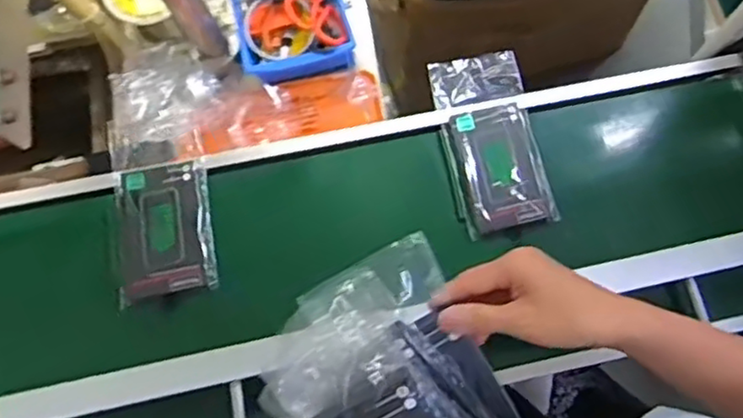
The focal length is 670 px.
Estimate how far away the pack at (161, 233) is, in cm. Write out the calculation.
Edges: (165, 164), (165, 295)
Real span: about 13.8 cm
Span in the image = 295 - 164 = 131 px
Depth = focal length * real span / span in the image = 670 * 13.8 / 131 = 70.6 cm
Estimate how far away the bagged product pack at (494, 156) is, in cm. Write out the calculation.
Edges: (472, 57), (512, 228)
Real span: about 19.4 cm
Span in the image = sqrt((512 - 472)^2 + (228 - 57)^2) = 176 px
Depth = focal length * real span / span in the image = 670 * 19.4 / 176 = 73.9 cm
